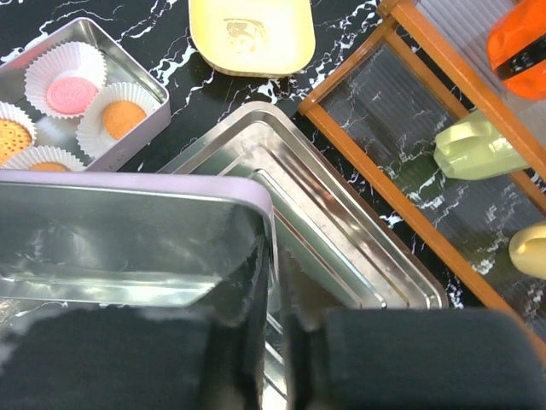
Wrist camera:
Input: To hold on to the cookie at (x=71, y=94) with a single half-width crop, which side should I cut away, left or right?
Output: right
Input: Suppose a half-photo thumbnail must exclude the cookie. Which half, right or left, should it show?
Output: right
